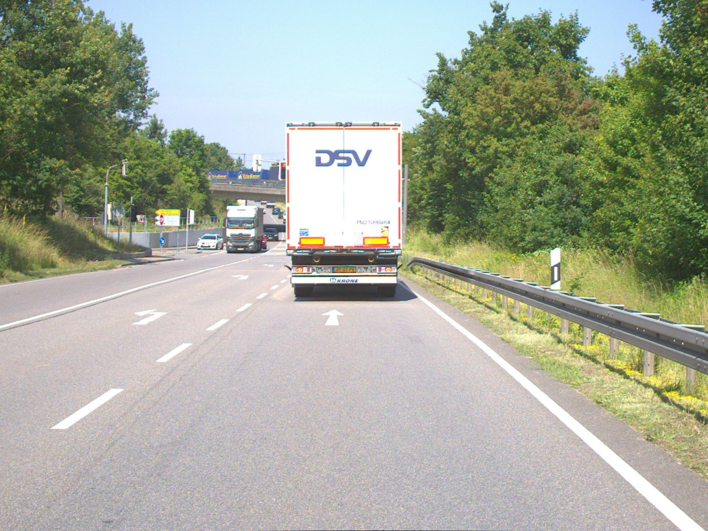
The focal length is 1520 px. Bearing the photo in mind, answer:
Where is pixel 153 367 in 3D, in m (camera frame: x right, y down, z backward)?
(-2.21, 1.11, -16.76)

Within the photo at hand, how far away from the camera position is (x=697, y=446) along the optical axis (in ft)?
34.6

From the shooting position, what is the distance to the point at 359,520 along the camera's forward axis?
8005 mm

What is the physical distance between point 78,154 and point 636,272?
44691 mm

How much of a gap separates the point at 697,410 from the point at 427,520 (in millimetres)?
5372

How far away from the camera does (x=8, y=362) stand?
1724 centimetres

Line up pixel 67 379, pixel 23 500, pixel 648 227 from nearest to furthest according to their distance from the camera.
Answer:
1. pixel 23 500
2. pixel 67 379
3. pixel 648 227

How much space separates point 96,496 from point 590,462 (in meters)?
3.33

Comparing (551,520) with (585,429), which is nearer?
(551,520)

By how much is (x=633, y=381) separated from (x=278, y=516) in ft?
24.2

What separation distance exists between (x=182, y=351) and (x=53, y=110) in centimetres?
5194

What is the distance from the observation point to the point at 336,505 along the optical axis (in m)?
8.42

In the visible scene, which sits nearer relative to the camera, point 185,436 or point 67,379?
point 185,436

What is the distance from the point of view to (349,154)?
32.8 metres

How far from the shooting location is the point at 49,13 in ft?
237

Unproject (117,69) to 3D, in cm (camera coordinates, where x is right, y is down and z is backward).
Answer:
(-1155, -954, -7431)

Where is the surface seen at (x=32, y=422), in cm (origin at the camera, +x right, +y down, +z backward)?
(-253, 123, -1196)

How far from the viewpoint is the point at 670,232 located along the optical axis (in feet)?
88.8

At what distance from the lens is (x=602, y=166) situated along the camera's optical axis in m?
42.1

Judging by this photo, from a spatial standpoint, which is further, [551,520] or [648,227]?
[648,227]

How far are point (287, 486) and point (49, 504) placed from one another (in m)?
1.43

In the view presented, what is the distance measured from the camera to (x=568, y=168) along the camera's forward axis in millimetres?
52277

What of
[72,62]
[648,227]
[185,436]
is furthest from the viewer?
[72,62]
